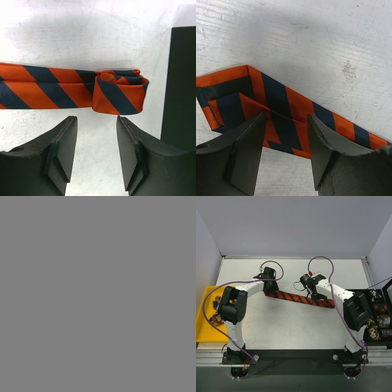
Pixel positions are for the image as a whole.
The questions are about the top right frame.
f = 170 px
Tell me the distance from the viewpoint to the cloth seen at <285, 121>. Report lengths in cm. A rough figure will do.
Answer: 16 centimetres
